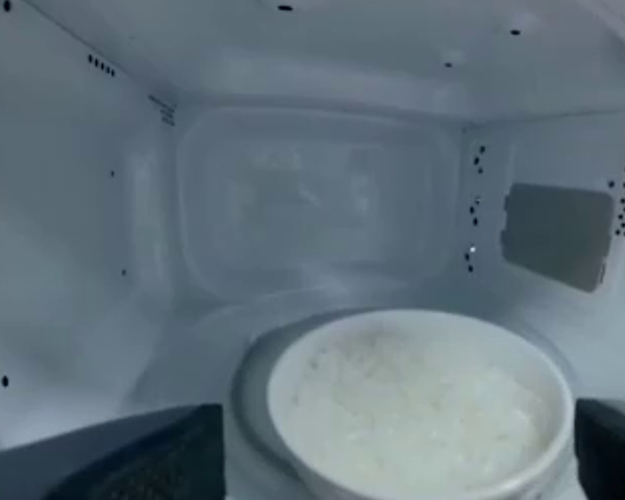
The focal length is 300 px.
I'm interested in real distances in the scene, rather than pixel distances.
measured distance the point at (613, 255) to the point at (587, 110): 10.0 centimetres
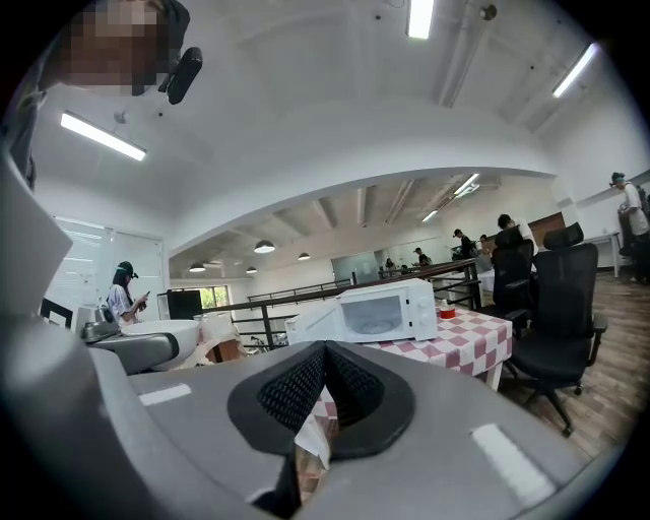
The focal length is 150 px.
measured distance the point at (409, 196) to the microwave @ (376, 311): 493.6 centimetres
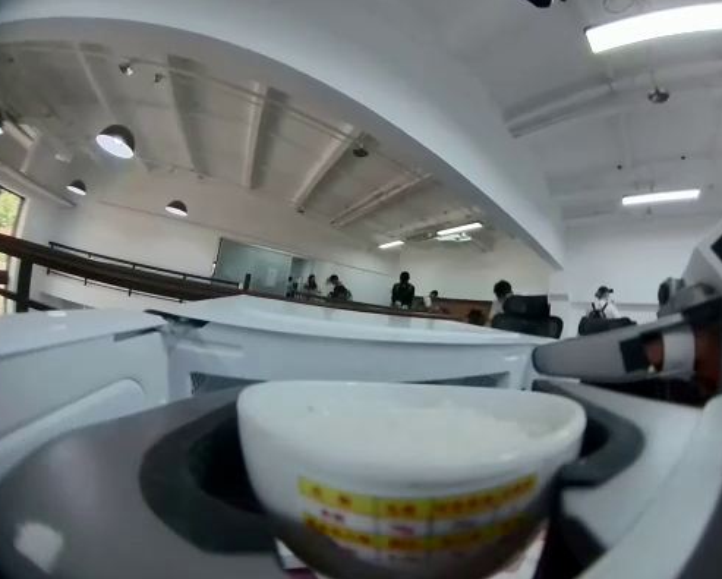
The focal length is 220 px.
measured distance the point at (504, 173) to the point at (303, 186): 430.8 centimetres
